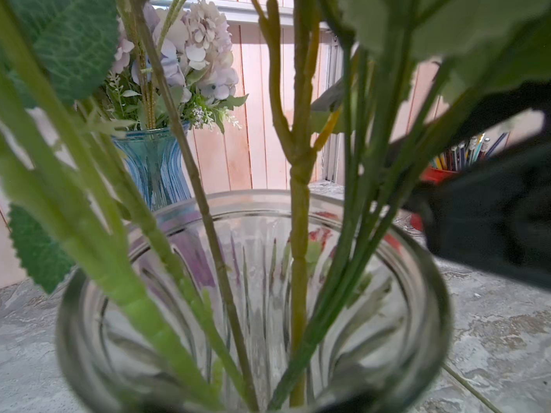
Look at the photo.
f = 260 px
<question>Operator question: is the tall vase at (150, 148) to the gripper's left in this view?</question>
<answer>Yes.</answer>
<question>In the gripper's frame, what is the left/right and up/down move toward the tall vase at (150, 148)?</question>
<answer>117 mm left and 31 mm up.</answer>
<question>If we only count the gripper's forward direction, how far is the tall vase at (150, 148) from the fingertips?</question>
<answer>224 mm.</answer>
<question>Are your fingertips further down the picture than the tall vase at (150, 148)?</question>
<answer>Yes.</answer>
